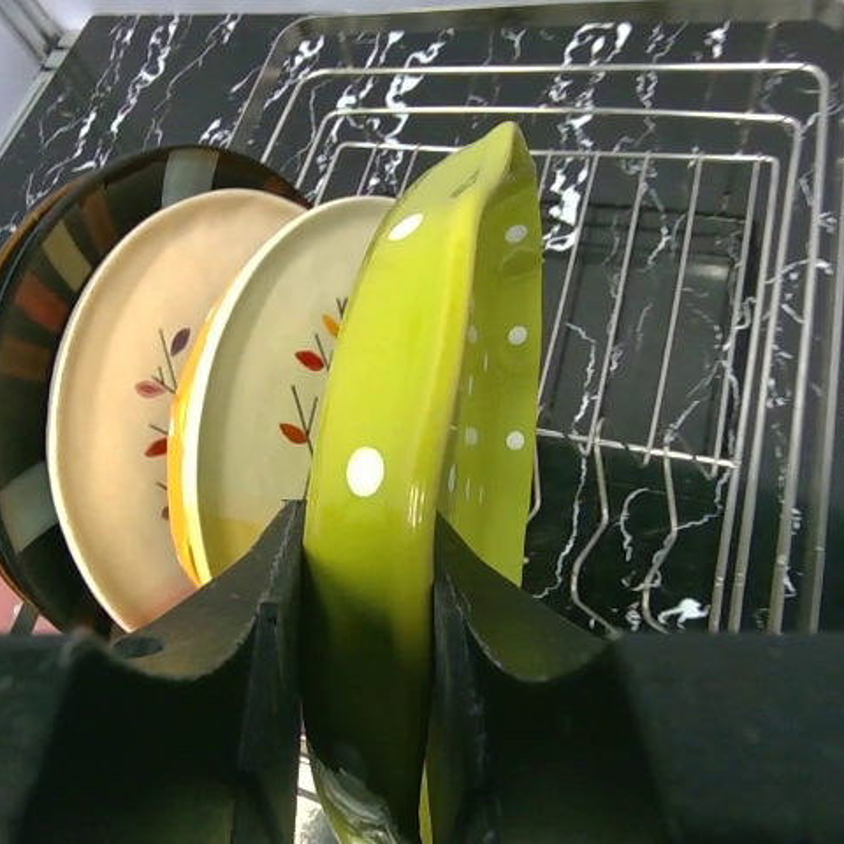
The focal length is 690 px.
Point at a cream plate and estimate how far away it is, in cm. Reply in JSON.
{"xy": [138, 317], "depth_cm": 25.6}
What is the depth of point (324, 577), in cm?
10.9
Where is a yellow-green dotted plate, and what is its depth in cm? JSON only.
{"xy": [429, 400], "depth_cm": 10.6}
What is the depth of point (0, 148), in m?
0.649
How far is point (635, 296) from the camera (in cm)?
40.9
